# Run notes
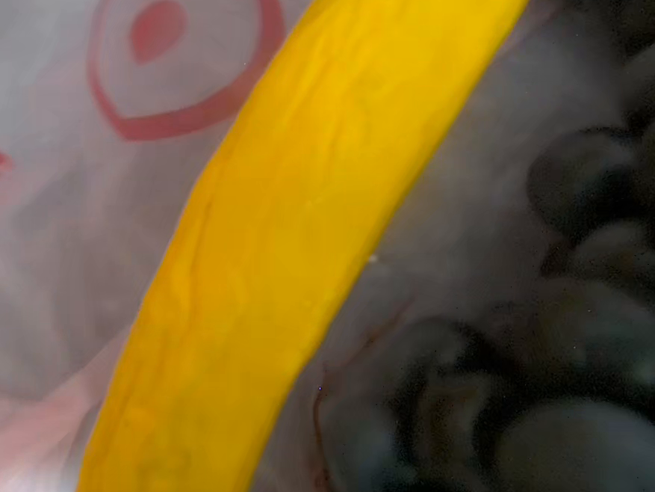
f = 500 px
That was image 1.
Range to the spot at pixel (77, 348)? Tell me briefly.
It's roughly 12.3 centimetres from the lens.
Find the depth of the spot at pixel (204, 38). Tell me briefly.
12.7 centimetres from the camera.
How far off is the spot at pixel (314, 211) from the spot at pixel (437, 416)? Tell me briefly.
3.8 centimetres
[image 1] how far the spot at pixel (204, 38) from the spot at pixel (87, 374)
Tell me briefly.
Just about 8.9 centimetres.
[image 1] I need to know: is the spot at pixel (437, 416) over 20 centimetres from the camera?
nope
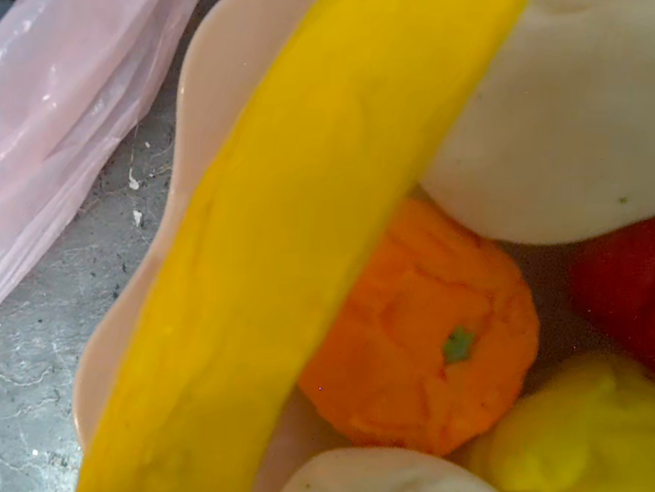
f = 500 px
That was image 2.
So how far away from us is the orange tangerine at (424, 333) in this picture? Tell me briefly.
13.2 centimetres, roughly.
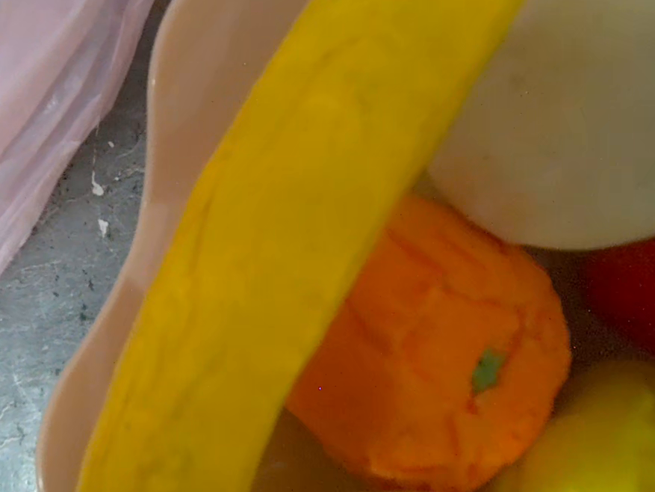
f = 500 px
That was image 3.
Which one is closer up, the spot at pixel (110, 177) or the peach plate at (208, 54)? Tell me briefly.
The peach plate at (208, 54) is nearer the lens.
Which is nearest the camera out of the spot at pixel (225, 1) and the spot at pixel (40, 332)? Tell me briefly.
Looks like the spot at pixel (225, 1).
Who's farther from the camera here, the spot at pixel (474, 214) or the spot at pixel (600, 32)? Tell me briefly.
The spot at pixel (474, 214) is deeper.
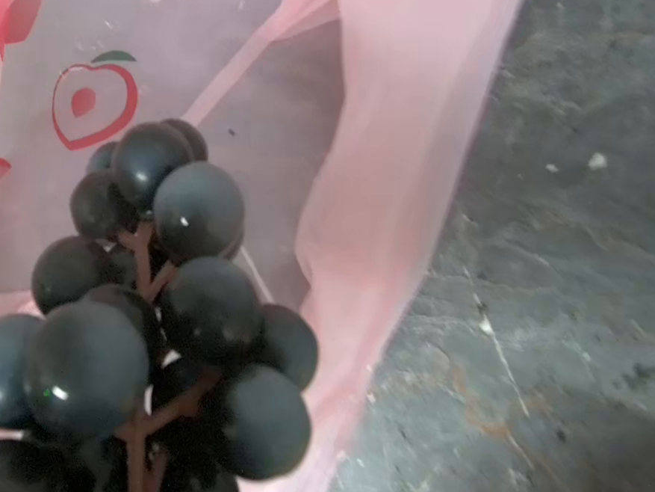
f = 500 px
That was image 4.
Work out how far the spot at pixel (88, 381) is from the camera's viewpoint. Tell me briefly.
Its depth is about 6.8 centimetres.
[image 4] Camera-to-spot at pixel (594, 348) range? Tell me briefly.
It's 25.4 centimetres away.
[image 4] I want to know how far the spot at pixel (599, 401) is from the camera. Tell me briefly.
Looks like 25.2 centimetres.
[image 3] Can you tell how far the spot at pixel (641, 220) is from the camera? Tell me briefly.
Roughly 11.2 centimetres from the viewpoint.
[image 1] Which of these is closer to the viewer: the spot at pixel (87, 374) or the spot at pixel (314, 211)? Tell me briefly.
The spot at pixel (314, 211) is the nearer one.
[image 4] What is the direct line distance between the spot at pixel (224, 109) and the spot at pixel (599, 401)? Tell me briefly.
Best guess: 19.7 centimetres.
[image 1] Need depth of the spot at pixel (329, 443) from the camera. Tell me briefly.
Looks like 9.8 centimetres.
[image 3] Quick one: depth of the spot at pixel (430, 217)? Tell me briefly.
It's roughly 12.0 centimetres from the lens.
